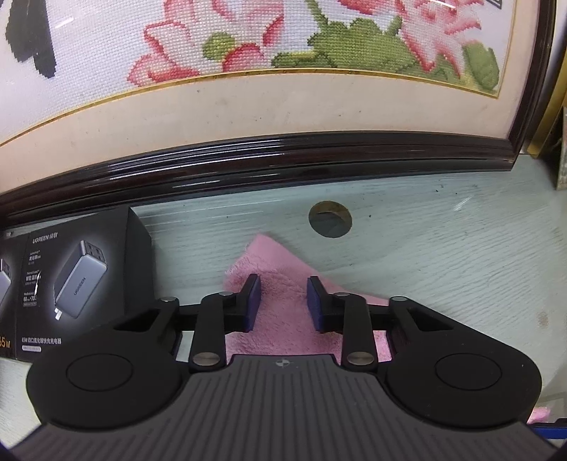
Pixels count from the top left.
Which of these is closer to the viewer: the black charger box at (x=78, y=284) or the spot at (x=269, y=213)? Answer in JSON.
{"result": "black charger box at (x=78, y=284)"}
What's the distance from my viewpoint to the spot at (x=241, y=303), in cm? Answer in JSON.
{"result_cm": 10.3}
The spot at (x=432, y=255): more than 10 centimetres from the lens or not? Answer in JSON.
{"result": true}
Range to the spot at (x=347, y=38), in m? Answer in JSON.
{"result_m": 0.141}
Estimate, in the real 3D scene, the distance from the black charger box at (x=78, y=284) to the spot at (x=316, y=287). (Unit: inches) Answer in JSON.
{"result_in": 5.4}
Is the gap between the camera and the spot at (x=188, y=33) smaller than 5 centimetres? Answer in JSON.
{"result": false}
